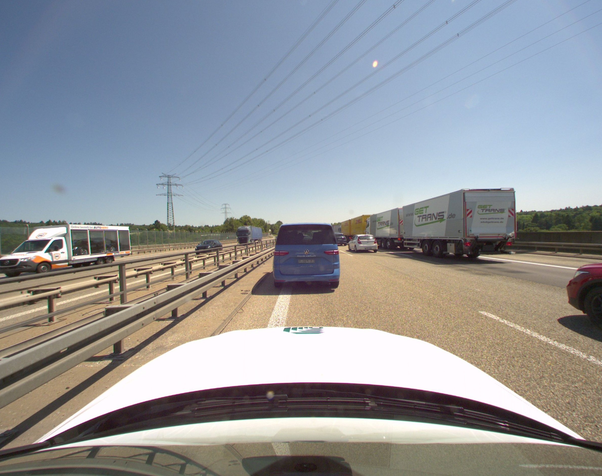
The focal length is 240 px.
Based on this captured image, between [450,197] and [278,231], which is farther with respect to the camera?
[450,197]

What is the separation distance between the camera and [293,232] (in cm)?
659

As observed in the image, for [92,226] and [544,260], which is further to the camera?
[92,226]

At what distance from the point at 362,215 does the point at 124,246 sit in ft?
87.6

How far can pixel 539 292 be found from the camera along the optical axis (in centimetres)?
605

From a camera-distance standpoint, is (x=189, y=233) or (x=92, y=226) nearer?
(x=92, y=226)

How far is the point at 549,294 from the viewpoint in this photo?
19.4ft

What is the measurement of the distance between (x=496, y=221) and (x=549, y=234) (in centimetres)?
881

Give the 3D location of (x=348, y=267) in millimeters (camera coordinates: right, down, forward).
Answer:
(2143, 1329, 11134)

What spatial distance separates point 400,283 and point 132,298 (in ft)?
23.6

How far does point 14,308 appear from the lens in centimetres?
406

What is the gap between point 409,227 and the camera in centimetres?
1839

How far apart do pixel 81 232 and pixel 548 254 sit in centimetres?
3086

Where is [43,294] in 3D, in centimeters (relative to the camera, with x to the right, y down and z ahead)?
(-433, 93, 411)

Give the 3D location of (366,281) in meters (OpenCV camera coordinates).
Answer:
(2.07, 1.36, 7.77)

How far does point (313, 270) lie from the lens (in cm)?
645

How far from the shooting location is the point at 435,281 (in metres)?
7.73

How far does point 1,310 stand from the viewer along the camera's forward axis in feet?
12.9

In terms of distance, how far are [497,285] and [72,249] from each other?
2274cm

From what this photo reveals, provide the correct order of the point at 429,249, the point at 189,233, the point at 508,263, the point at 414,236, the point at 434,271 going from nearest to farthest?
the point at 434,271 < the point at 508,263 < the point at 429,249 < the point at 414,236 < the point at 189,233

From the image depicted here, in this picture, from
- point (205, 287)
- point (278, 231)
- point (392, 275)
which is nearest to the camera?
point (205, 287)

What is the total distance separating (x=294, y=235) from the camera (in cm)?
672

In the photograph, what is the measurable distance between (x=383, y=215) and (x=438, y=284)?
17.9m
